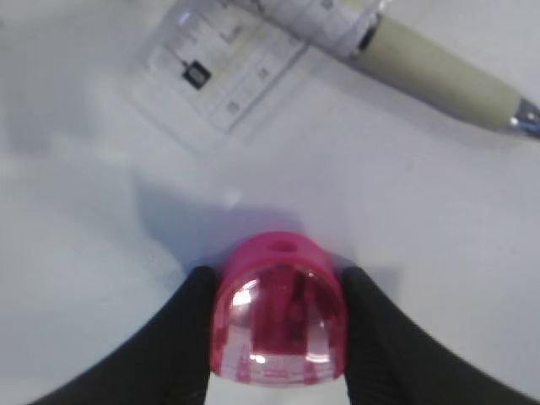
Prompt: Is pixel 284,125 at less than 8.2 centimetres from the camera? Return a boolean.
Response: False

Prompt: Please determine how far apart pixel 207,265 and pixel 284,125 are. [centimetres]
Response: approx 4.6 centimetres

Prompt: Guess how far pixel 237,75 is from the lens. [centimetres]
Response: Close to 10.1 centimetres.

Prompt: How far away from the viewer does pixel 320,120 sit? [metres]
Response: Approximately 0.105 metres.

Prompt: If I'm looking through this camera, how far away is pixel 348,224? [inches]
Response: It's roughly 4.5 inches from the lens.

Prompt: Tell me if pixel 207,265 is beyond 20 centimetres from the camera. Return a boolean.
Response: False

